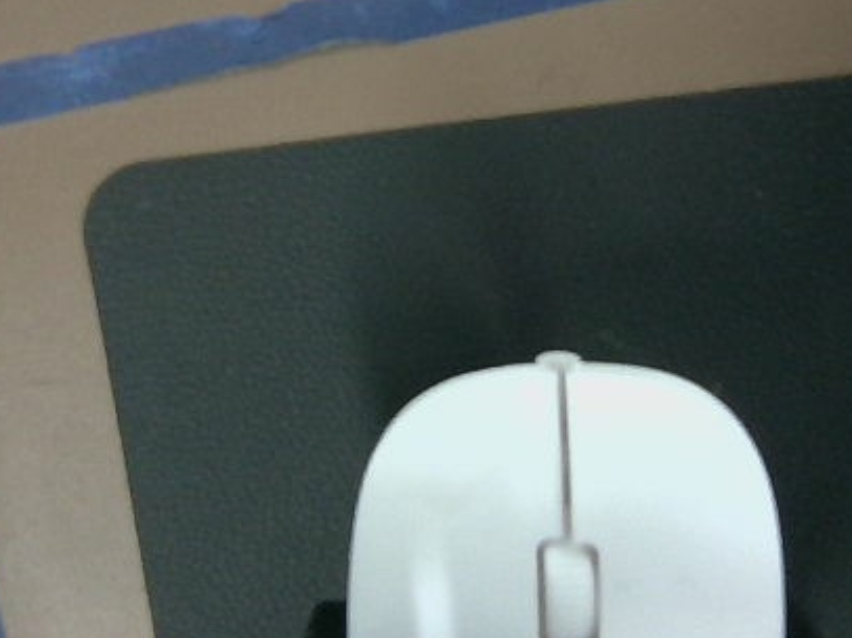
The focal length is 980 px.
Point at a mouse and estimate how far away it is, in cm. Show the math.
Pixel: (567, 578)
Edges: (349, 576), (781, 576)
Size in pixels = 781 − 349 = 432 px
Actual size ≈ 5.6 cm
Depth = focal length × actual size ÷ size in pixels = 980 × 5.6 ÷ 432 = 12.7 cm
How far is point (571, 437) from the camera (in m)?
0.12
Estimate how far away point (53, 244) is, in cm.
16.4
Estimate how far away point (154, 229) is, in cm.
16.4
